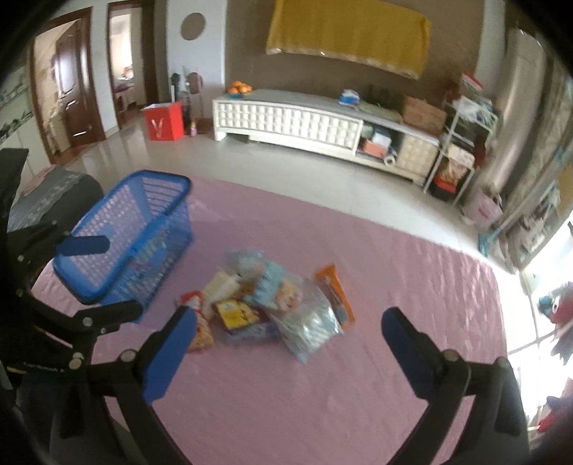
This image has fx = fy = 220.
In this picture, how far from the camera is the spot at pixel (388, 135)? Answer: 137.3cm.
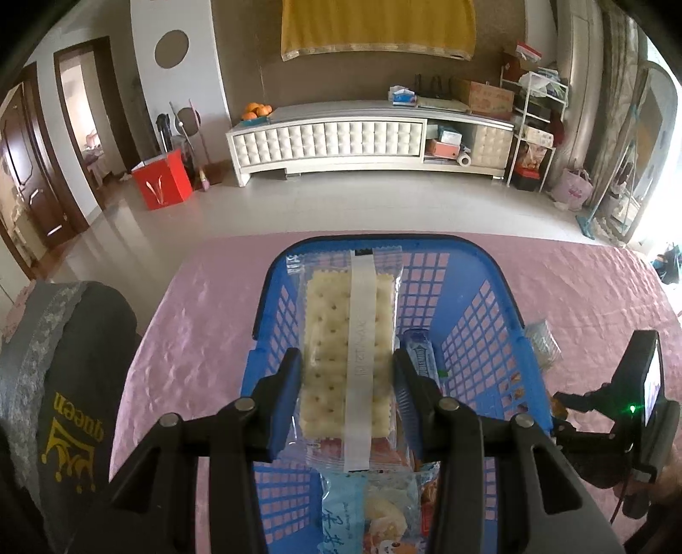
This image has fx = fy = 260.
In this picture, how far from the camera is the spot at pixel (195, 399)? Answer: 24.4cm.
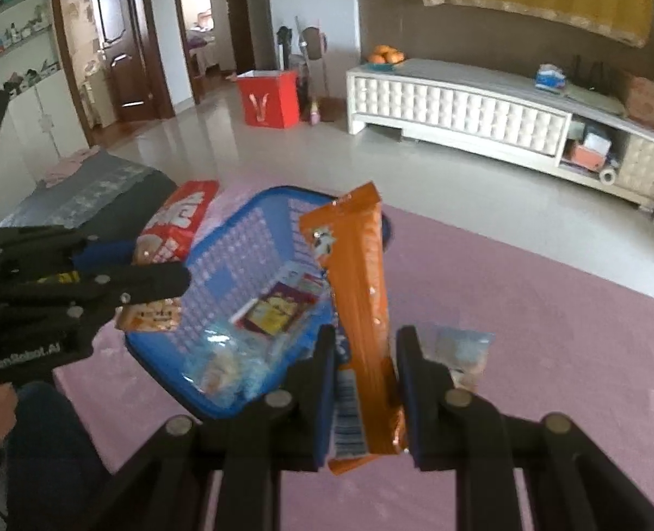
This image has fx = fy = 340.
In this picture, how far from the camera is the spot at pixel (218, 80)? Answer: 348.0cm.
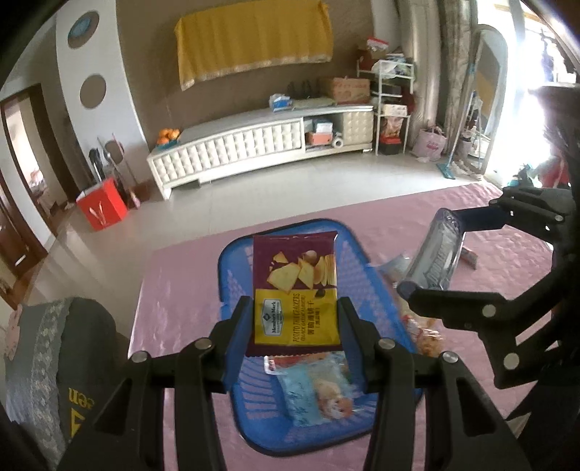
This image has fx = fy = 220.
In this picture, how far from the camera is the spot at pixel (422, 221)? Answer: 47.3cm.
